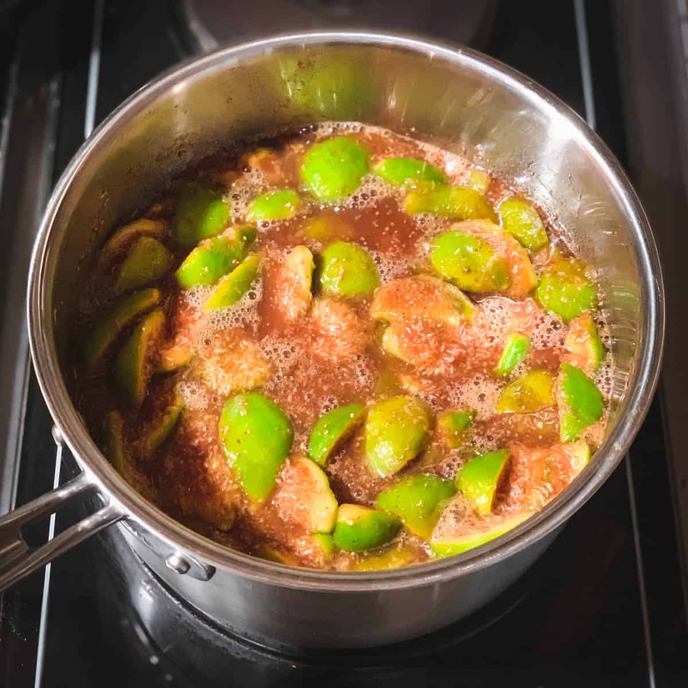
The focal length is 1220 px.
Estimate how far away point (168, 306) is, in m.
0.46
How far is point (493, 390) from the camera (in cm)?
44.4
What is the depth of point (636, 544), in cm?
44.7
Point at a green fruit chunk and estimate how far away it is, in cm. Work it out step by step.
Location: (255, 441)
Opposite edges: (248, 392), (262, 501)
Span in pixels = √((262 − 248)² + (501 − 392)²) = 110 px
Physical span ≈ 3.8 cm
Distance = focal length × physical span ÷ span in pixels = 1220 × 3.8 ÷ 110 = 42.1 cm
